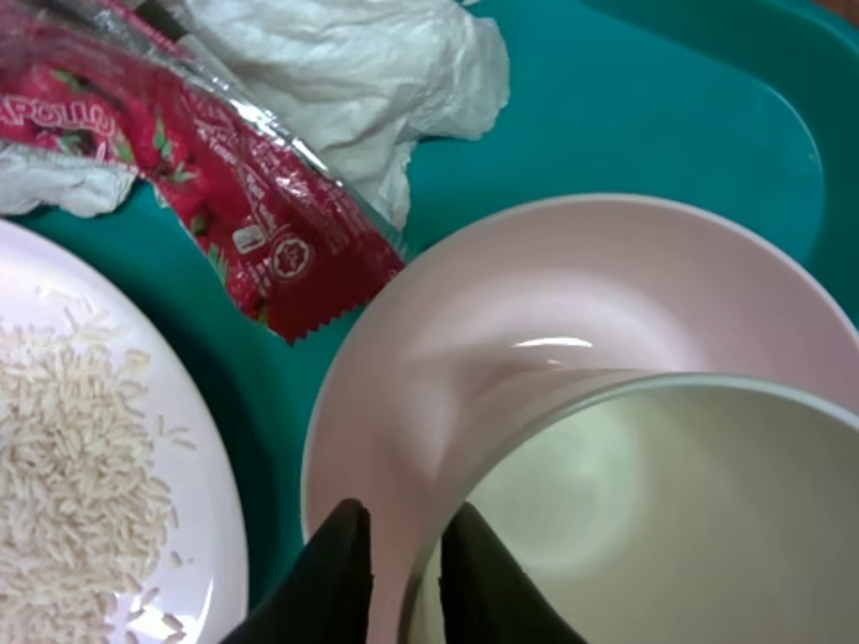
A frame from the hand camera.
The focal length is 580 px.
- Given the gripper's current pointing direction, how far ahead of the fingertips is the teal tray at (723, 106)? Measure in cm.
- ~9.9cm
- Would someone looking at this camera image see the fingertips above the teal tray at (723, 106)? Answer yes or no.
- No
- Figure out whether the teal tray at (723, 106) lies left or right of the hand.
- Right
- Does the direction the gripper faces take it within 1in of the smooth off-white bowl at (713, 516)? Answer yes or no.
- No
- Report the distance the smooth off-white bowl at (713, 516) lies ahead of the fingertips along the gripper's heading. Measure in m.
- ~0.015m
